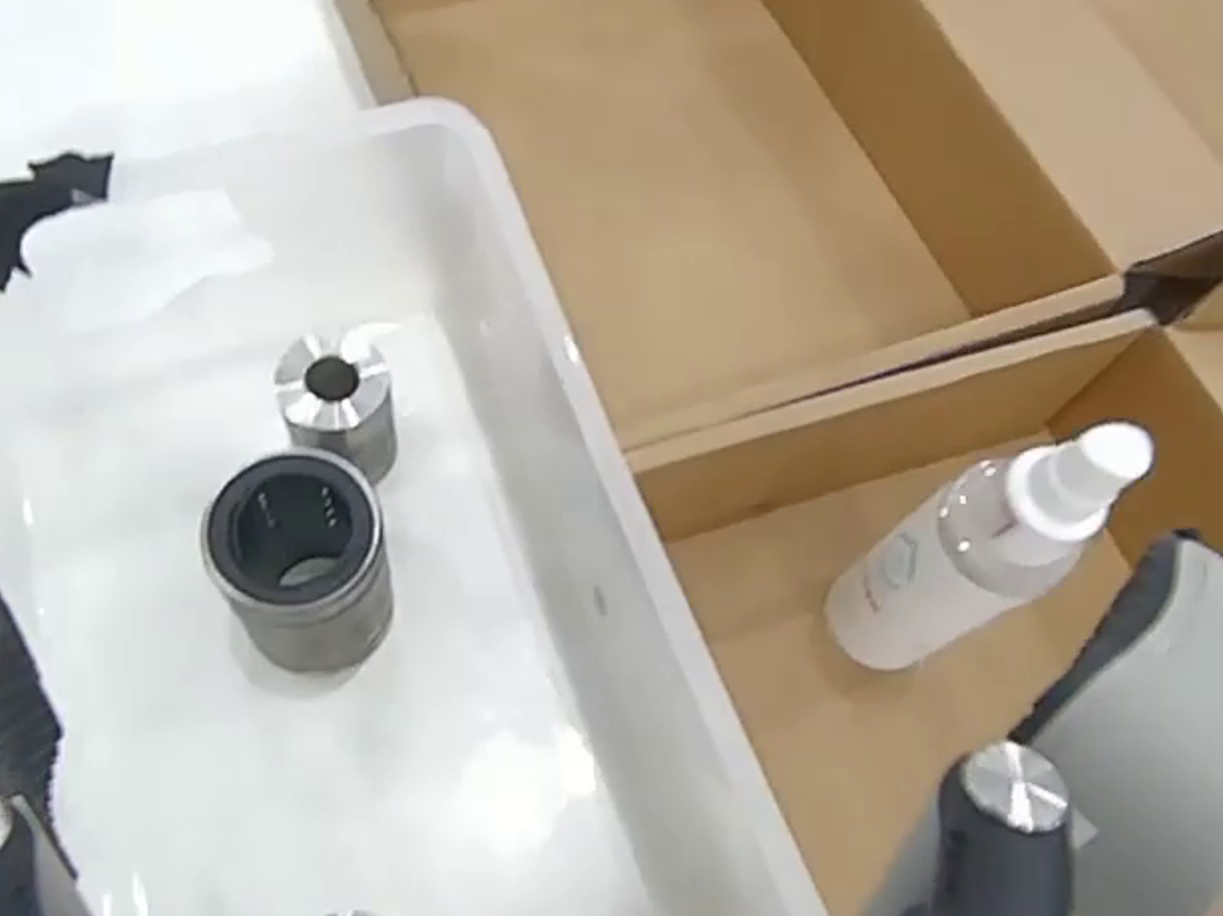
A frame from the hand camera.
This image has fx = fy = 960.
> Reply with right or left: which side of the white spray bottle is the slotted steel bushing on in the image?
Left
> Quick one: the white spray bottle narrower than 0.8 inches?
No
> quick one: in the image, would the slotted steel bushing go down or up to get to the white spray bottle?
Down
